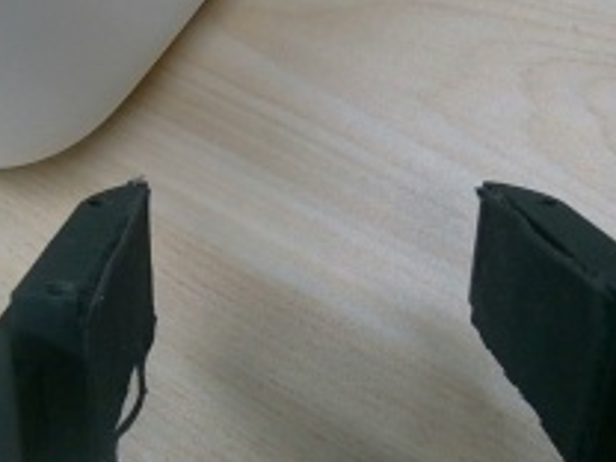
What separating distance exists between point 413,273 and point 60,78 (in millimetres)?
77

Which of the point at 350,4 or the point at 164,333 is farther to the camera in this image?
the point at 350,4

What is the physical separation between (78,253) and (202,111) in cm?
7.8

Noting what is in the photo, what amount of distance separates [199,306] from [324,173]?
0.125 feet

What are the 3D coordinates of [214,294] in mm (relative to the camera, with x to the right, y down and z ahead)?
(-19, 13, 128)

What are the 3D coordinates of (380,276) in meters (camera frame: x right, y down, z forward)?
(0.014, 0.009, 0.128)

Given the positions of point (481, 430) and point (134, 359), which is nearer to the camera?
point (134, 359)

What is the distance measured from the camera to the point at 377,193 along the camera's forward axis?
0.441ft

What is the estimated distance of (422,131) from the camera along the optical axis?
0.458 feet

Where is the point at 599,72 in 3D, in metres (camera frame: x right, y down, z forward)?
(0.063, -0.035, 0.142)

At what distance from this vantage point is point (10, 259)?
134 mm

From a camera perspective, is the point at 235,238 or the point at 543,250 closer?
the point at 543,250

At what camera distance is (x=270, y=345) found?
0.406 ft

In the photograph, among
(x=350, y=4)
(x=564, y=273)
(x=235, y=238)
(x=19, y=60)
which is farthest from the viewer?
(x=350, y=4)

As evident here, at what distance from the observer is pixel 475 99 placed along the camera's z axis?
142 millimetres

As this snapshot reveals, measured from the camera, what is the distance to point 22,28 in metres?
0.10

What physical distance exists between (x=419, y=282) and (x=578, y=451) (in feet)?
0.17

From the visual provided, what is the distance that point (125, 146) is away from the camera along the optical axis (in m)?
0.14

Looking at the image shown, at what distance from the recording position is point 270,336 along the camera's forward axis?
124mm

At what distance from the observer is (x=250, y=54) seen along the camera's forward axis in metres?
0.15

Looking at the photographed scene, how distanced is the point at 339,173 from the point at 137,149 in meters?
0.05

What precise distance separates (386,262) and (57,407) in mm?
76

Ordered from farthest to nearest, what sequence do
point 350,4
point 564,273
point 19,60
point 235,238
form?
point 350,4
point 235,238
point 19,60
point 564,273
